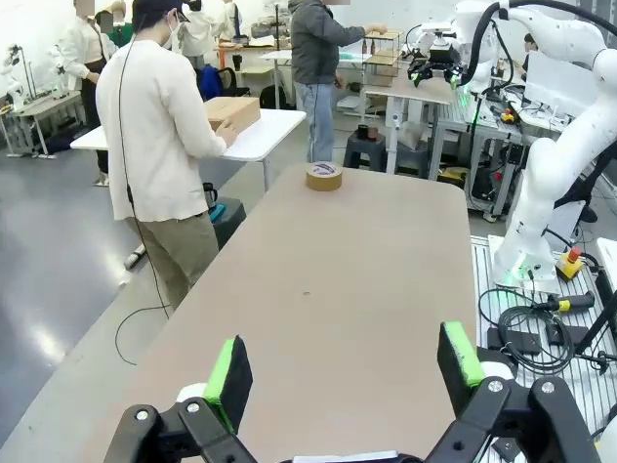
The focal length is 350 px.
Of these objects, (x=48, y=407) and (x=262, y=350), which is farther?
(x=48, y=407)

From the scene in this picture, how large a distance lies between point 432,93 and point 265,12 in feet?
11.446

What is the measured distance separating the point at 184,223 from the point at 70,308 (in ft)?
4.323

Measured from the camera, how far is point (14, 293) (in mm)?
1848

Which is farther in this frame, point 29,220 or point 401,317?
point 29,220

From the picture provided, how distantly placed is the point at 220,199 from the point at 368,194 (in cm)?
111.2

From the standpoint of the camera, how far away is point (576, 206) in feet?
5.971

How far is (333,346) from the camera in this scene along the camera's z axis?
24.43 inches

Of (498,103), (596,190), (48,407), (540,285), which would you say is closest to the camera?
(540,285)

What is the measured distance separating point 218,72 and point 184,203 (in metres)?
2.676

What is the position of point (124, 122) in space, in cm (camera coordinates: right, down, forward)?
(-55.7, -33.1, 93.7)

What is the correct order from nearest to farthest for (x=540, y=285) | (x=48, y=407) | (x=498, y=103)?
(x=540, y=285) < (x=48, y=407) < (x=498, y=103)

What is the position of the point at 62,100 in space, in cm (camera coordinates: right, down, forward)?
(-299.3, -161.1, 336.1)

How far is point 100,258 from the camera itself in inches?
85.64

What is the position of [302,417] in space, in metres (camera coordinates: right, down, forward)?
(-0.010, 0.295, 0.507)

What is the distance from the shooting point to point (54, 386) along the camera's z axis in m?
1.348

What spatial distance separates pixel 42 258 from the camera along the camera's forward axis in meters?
2.164

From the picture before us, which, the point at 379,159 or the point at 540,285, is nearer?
the point at 540,285

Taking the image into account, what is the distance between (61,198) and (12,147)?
2.485 m

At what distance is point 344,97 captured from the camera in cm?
465.5

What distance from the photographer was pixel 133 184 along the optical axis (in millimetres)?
1043

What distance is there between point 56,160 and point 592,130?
497.0 cm

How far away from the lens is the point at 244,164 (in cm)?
316.3
